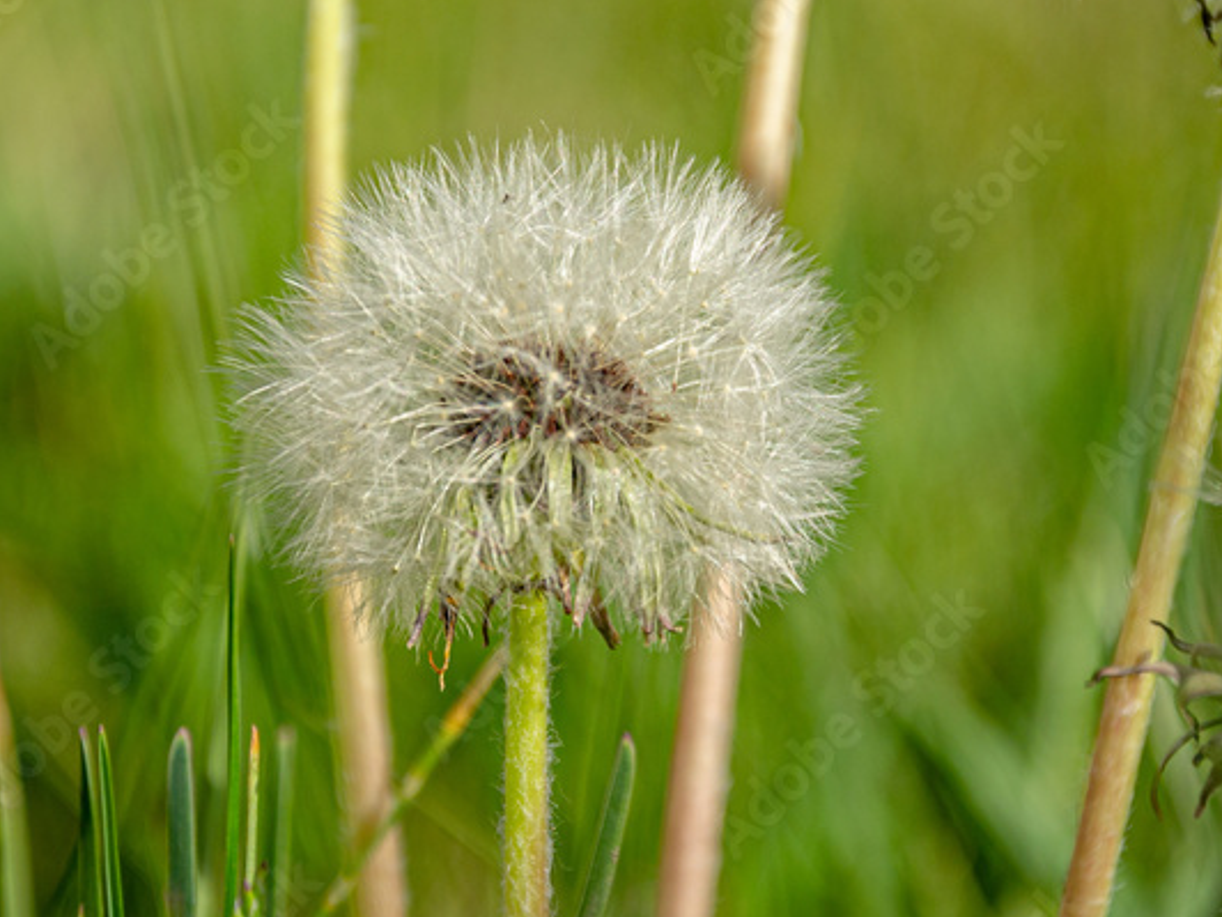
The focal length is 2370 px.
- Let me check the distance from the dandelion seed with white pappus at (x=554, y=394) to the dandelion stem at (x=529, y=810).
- About 3 cm, straight-line.
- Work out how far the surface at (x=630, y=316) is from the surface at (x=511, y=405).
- approx 1 cm
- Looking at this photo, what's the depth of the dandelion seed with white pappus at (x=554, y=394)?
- Estimated at 15 cm.
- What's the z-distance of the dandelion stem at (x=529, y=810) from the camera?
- Somewhere near 15 cm.
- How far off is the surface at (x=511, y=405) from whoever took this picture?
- Roughly 15 cm from the viewpoint.
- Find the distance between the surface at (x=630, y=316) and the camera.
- Roughly 16 cm from the viewpoint.
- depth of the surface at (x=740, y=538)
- I'd estimate 15 cm.
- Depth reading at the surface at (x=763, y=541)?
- Its depth is about 16 cm.
